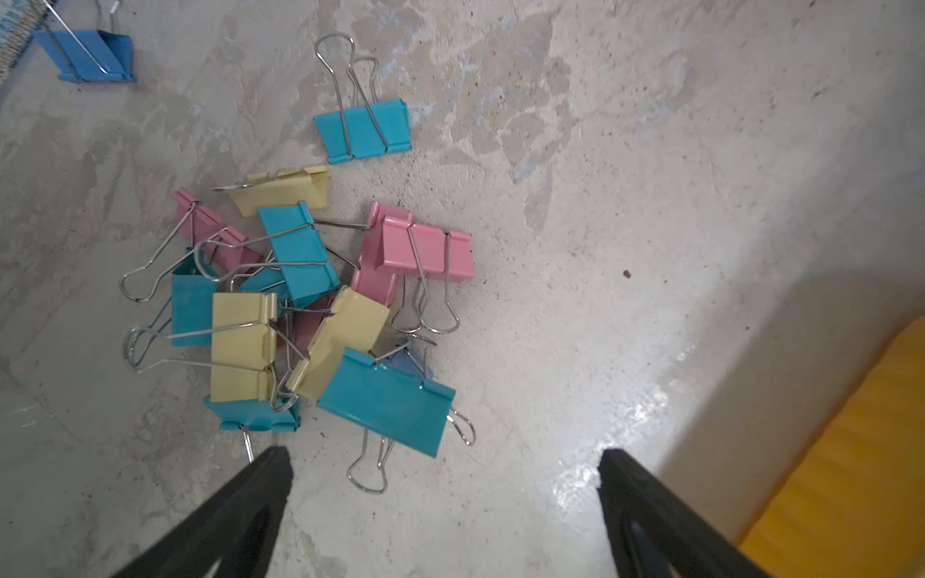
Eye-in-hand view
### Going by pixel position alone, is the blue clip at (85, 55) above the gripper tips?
Yes

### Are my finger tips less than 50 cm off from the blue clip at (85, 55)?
Yes

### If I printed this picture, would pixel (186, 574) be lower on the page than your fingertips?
Yes

